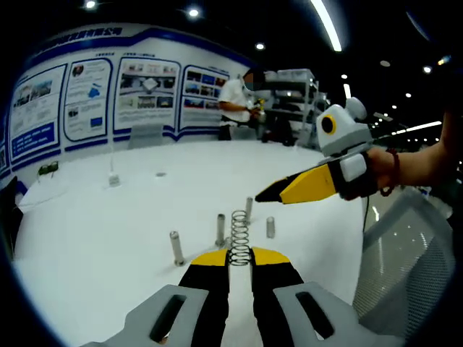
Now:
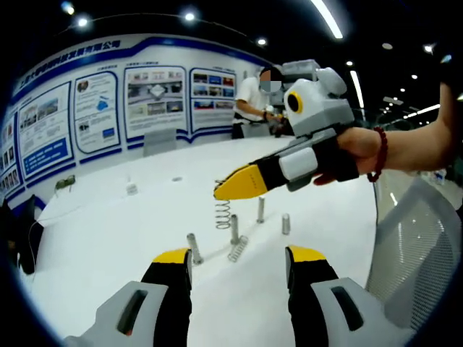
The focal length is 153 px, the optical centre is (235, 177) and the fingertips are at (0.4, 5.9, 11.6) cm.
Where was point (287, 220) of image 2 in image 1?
[272, 223]
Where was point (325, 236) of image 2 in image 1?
[310, 241]
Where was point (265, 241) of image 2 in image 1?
[250, 243]
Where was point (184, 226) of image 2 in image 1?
[167, 223]
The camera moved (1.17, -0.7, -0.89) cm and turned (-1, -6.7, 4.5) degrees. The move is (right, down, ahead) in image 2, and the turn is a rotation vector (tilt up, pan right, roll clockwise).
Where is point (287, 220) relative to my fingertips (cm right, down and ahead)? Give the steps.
In image 1: (272, 223)
Lens distortion: too large to triangulate
Estimated depth ≈ 28.8 cm
Right of the camera ≈ 10.5 cm
Down from the camera ≈ 8.7 cm
Offset = (right, down, depth) − fingertips = (10.5, 8.7, 28.8) − (0.4, 5.9, 11.6) = (10.1, 2.8, 17.2) cm
If I closed now, would that point be between the fingertips? no
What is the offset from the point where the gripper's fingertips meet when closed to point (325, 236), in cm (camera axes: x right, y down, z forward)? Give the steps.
In image 1: (310, 241)
Lens distortion: too large to triangulate
Estimated depth ≈ 24.5 cm
Right of the camera ≈ 17.5 cm
Down from the camera ≈ 11.6 cm
Offset = (right, down, depth) − fingertips = (17.5, 11.6, 24.5) − (0.4, 5.9, 11.6) = (17.1, 5.7, 12.9) cm
If I closed now, would that point be between the fingertips? no
